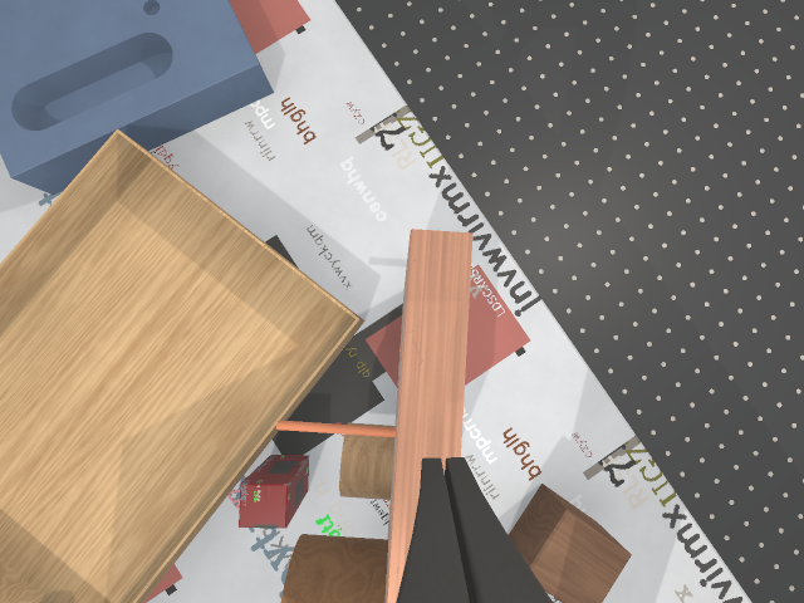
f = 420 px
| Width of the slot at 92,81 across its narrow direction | 1.4 in |
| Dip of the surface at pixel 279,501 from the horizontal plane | 2 deg |
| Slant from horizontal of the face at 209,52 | 0 deg |
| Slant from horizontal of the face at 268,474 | 90 deg |
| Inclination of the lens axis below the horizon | 86 deg |
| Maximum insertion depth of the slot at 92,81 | 0.8 in |
